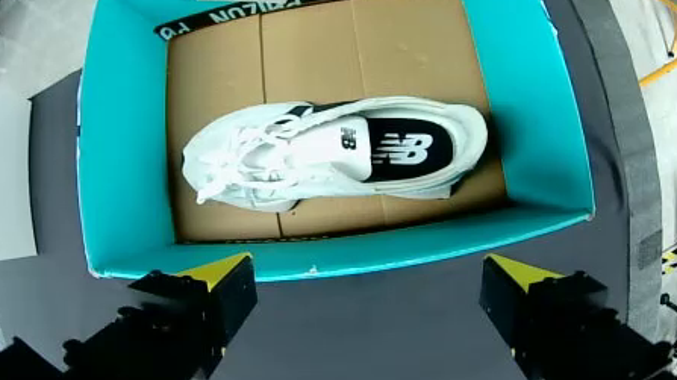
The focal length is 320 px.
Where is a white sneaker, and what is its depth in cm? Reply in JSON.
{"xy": [264, 156], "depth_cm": 25.7}
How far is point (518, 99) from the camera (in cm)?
27.7
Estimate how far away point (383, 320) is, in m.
0.318
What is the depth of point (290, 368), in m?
0.307
